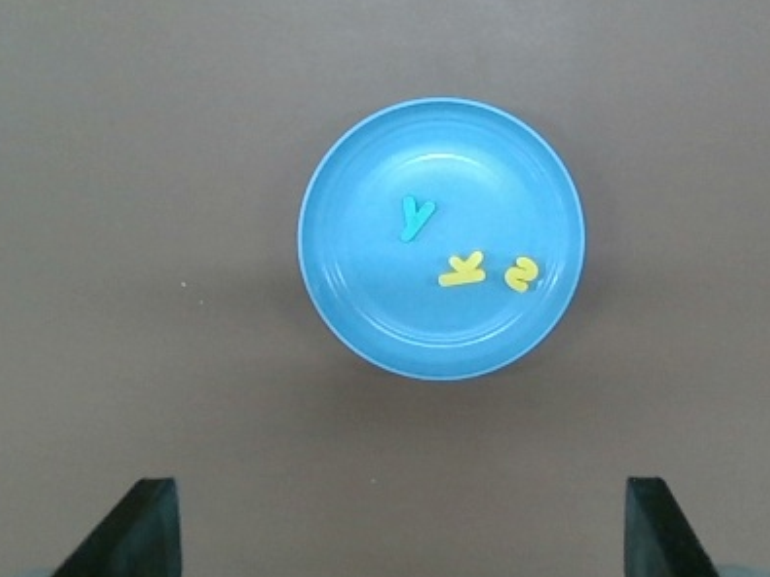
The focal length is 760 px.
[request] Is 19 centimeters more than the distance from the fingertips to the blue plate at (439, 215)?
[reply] nope
